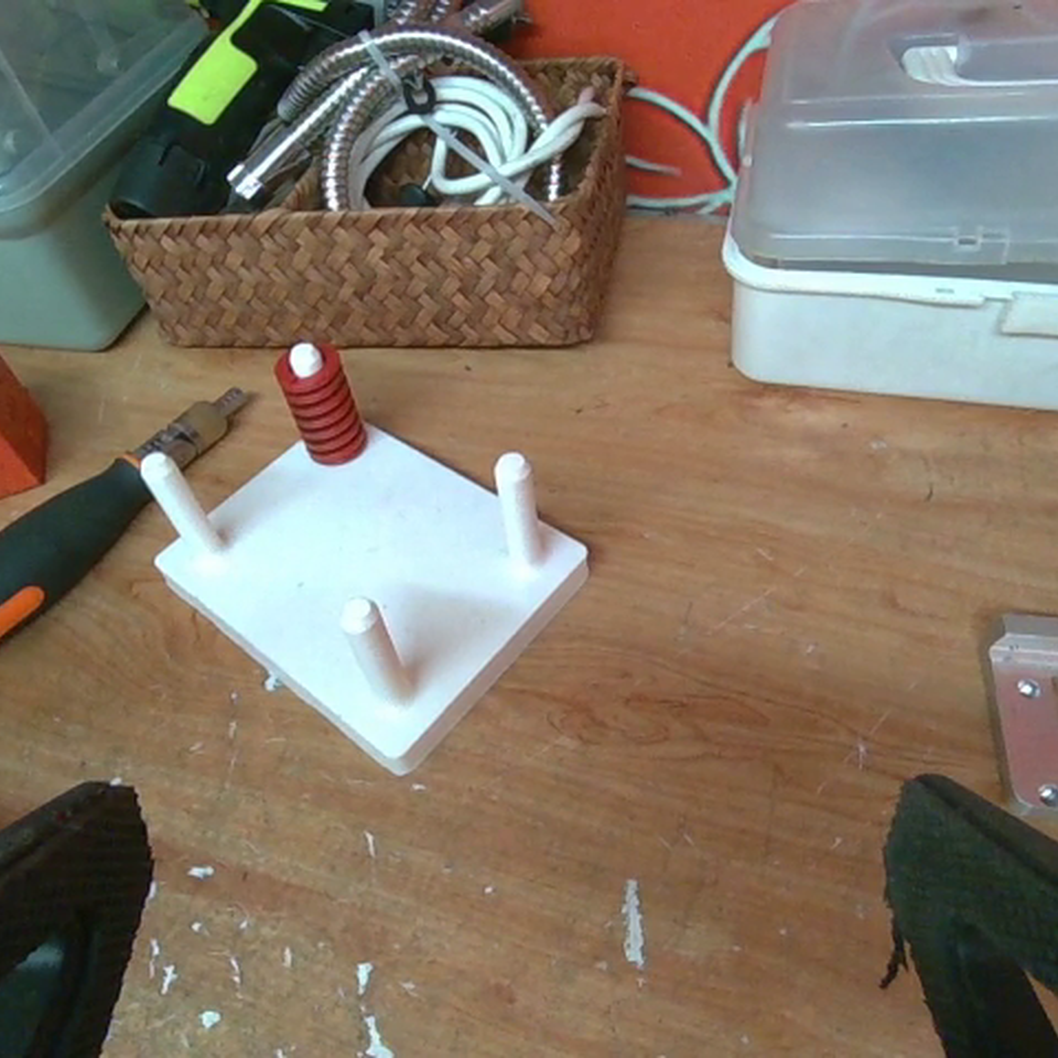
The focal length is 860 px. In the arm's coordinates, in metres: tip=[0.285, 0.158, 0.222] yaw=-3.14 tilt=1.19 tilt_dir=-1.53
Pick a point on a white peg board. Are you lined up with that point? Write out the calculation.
White peg board: at (371, 576)
Where the gripper would land, going straight down: below the image
Error right in the image ≈ -0.084 m
Error up in the image ≈ 0.186 m
Image right, in the arm's axes = (cos(yaw), sin(yaw)) = (cos(-3.14), sin(-3.14)) = (-1.000, -0.002)
Image up, in the arm's axes = (-sin(yaw), cos(yaw)) = (0.002, -1.000)
Move = error right × image right + error up × image up = -0.084 × (-1.000, -0.002) + 0.186 × (0.002, -1.000) = (0.084, -0.186) m
Goal = tip + move = (0.285, 0.158) + (0.084, -0.186) = (0.369, -0.028) m
Length of the move = √(0.084² + (-0.186)²) = 0.204 m
Lined up (within 0.02 m)? 0.204 ≥ 0.02, so no
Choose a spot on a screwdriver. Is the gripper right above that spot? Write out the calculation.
Screwdriver: at (65, 538)
Where the gripper would land, going straight down: below the image
Error right in the image ≈ -0.226 m
Error up in the image ≈ 0.208 m
Image right, in the arm's axes = (cos(yaw), sin(yaw)) = (cos(-3.14), sin(-3.14)) = (-1.000, -0.002)
Image up, in the arm's axes = (-sin(yaw), cos(yaw)) = (0.002, -1.000)
Move = error right × image right + error up × image up = -0.226 × (-1.000, -0.002) + 0.208 × (0.002, -1.000) = (0.226, -0.208) m
Goal = tip + move = (0.285, 0.158) + (0.226, -0.208) = (0.511, -0.050) m
Length of the move = √(0.226² + (-0.208)²) = 0.307 m
Lined up (within 0.02 m)? 0.307 ≥ 0.02, so no
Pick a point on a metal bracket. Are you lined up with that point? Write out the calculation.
Metal bracket: at (1041, 684)
Where the gripper would land, going straight down: below the image
Error right in the image ≈ 0.170 m
Error up in the image ≈ 0.124 m
Image right, in the arm's axes = (cos(yaw), sin(yaw)) = (cos(-3.14), sin(-3.14)) = (-1.000, -0.002)
Image up, in the arm's axes = (-sin(yaw), cos(yaw)) = (0.002, -1.000)
Move = error right × image right + error up × image up = 0.170 × (-1.000, -0.002) + 0.124 × (0.002, -1.000) = (-0.170, -0.124) m
Goal = tip + move = (0.285, 0.158) + (-0.170, -0.124) = (0.115, 0.034) m
Length of the move = √((-0.170)² + (-0.124)²) = 0.210 m
Lined up (within 0.02 m)? 0.210 ≥ 0.02, so no
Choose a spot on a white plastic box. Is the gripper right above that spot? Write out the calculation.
White plastic box: at (979, 223)
Where the gripper would land, going straight down: below the image
Error right in the image ≈ 0.175 m
Error up in the image ≈ 0.280 m
Image right, in the arm's axes = (cos(yaw), sin(yaw)) = (cos(-3.14), sin(-3.14)) = (-1.000, -0.002)
Image up, in the arm's axes = (-sin(yaw), cos(yaw)) = (0.002, -1.000)
Move = error right × image right + error up × image up = 0.175 × (-1.000, -0.002) + 0.280 × (0.002, -1.000) = (-0.174, -0.280) m
Goal = tip + move = (0.285, 0.158) + (-0.174, -0.280) = (0.111, -0.122) m
Length of the move = √((-0.174)² + (-0.280)²) = 0.330 m
Lined up (within 0.02 m)? 0.330 ≥ 0.02, so no
